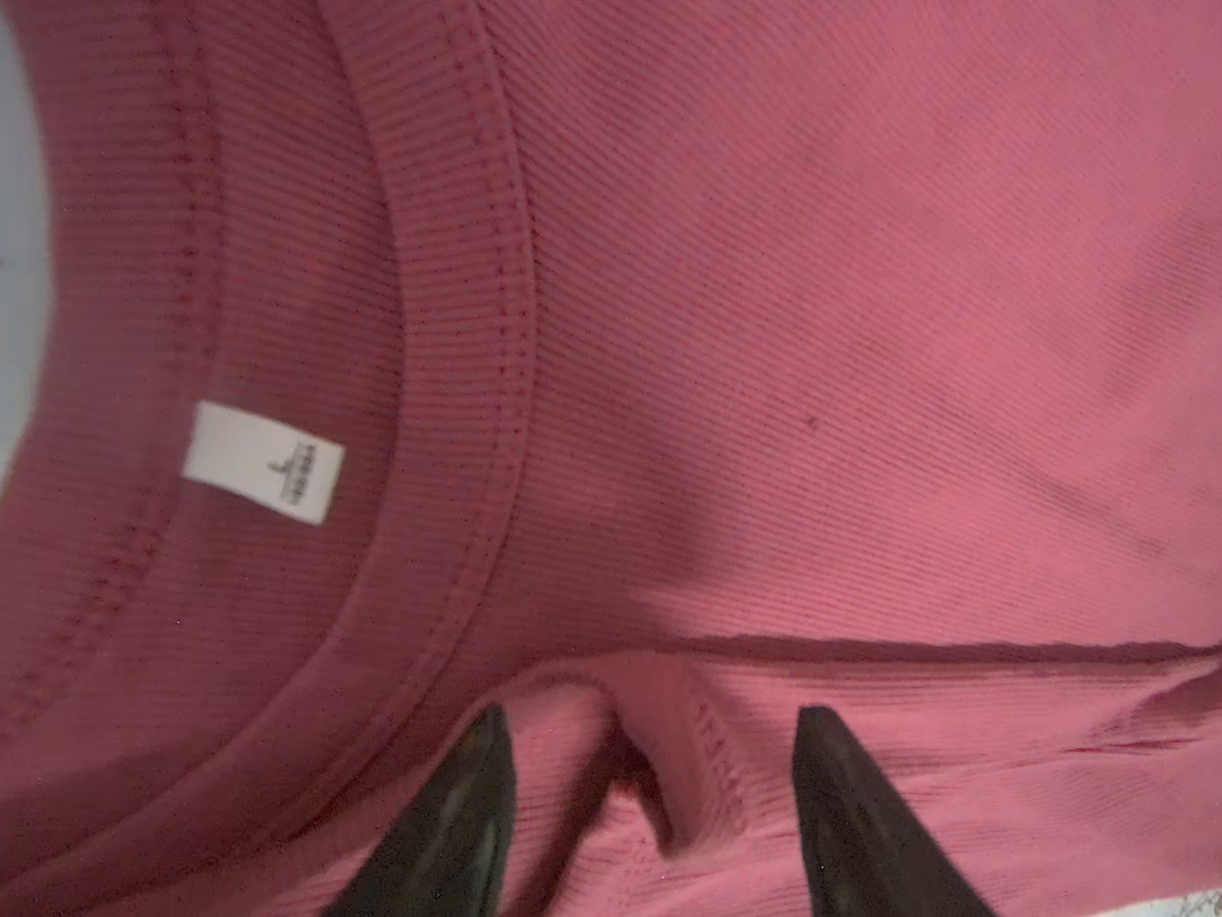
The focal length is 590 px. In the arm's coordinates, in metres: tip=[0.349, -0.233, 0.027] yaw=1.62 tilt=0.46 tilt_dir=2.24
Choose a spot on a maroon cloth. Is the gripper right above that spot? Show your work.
Maroon cloth: pixel (860, 284)
Where the gripper would land: (633, 661)
Offset right in the image ≈ 0.043 m
Offset up in the image ≈ 0.067 m
Image right, in the arm's axes = (cos(yaw), sin(yaw)) = (cos(1.62), sin(1.62)) = (-0.049, 0.999)
Image up, in the arm's axes = (-sin(yaw), cos(yaw)) = (-0.999, -0.049)
Move = offset right × image right + offset up × image up = 0.043 × (-0.049, 0.999) + 0.067 × (-0.999, -0.049) = (-0.069, 0.040) m
New position = tip + move = (0.349, -0.233) + (-0.069, 0.040) = (0.280, -0.193) m
Length of the move = √((-0.069)² + 0.040²) = 0.080 m
Lined up (within 0.02 m)? 0.080 ≥ 0.02, so no
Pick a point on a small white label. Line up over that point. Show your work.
Small white label: pixel (251, 456)
Where the gripper would land: (633, 661)
Offset right in the image ≈ -0.058 m
Offset up in the image ≈ 0.044 m
Image right, in the arm's axes = (cos(yaw), sin(yaw)) = (cos(1.62), sin(1.62)) = (-0.049, 0.999)
Image up, in the arm's axes = (-sin(yaw), cos(yaw)) = (-0.999, -0.049)
Move = offset right × image right + offset up × image up = -0.058 × (-0.049, 0.999) + 0.044 × (-0.999, -0.049) = (-0.041, -0.060) m
New position = tip + move = (0.349, -0.233) + (-0.041, -0.060) = (0.308, -0.293) m
Length of the move = √((-0.041)² + (-0.060)²) = 0.073 m
Lined up before moving (within 0.02 m)? 0.073 ≥ 0.02, so no
